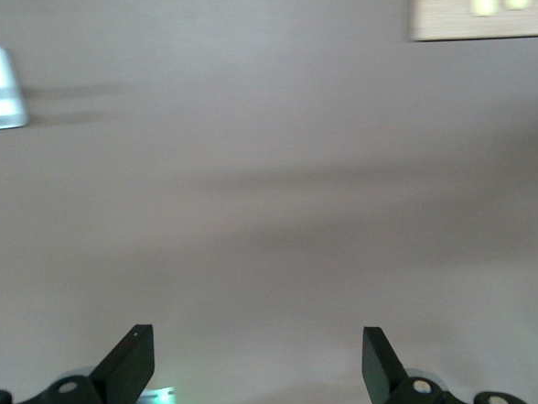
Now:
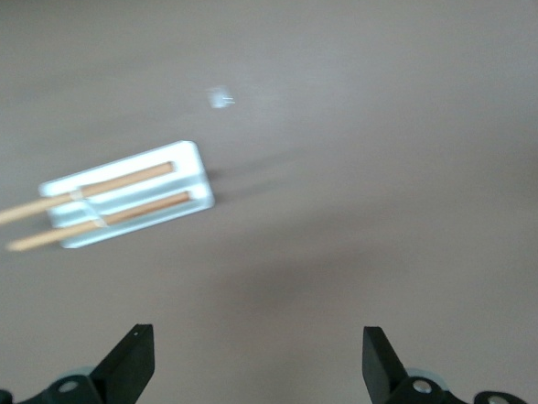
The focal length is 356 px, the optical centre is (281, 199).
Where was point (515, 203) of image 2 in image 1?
[342, 181]
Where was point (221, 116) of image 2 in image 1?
[40, 27]
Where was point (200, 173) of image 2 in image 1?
[9, 87]
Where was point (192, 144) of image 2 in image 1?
[2, 52]
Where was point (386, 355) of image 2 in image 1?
on the gripper
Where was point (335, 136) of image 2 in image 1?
[167, 76]
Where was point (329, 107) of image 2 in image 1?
[164, 44]
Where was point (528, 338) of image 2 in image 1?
[333, 305]
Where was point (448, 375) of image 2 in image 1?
[256, 327]
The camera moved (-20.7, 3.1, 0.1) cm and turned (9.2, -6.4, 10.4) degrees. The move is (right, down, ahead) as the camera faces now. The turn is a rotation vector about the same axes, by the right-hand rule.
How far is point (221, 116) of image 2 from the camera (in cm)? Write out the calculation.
In image 1: (40, 27)
Lens distortion: small
Without the rotation = (40, 27) rotated by (-9.2, 6.4, -10.4) degrees = (85, 138)
Disparity in x = 85 - 221 = -136 px
Pixels from centre = 85 - 281 = -196 px
Depth = (focal length × move right - pixels from centre × move ahead) / disparity = (356 × (-20.7) - (-196) × 0.1) / (-136) = (-7369.2 - (-19.6)) / (-136) = -7349.6 / (-136) = 54.0 cm
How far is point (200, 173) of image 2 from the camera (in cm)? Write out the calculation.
In image 1: (9, 87)
Lens distortion: small
Without the rotation = (9, 87) rotated by (-9.2, 6.4, -10.4) degrees = (64, 195)
Disparity in x = 64 - 200 = -136 px
Pixels from centre = 64 - 281 = -217 px
Depth = (focal length × move right - pixels from centre × move ahead) / disparity = (356 × (-20.7) - (-217) × 0.1) / (-136) = (-7369.2 - (-21.7)) / (-136) = -7347.5 / (-136) = 54.0 cm
